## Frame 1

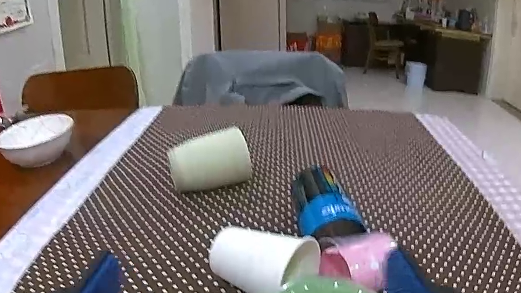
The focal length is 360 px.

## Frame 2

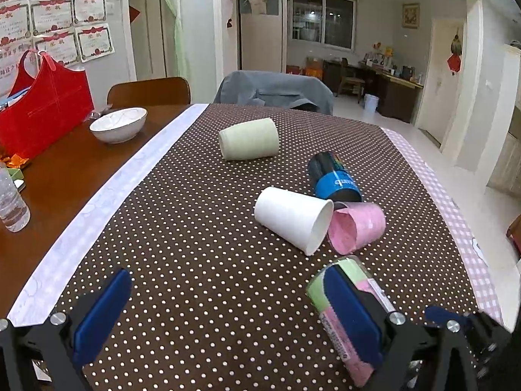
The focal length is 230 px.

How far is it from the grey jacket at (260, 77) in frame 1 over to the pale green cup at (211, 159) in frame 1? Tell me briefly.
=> 0.623 m
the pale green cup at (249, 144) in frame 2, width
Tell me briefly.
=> Around 0.075 m, I'd say.
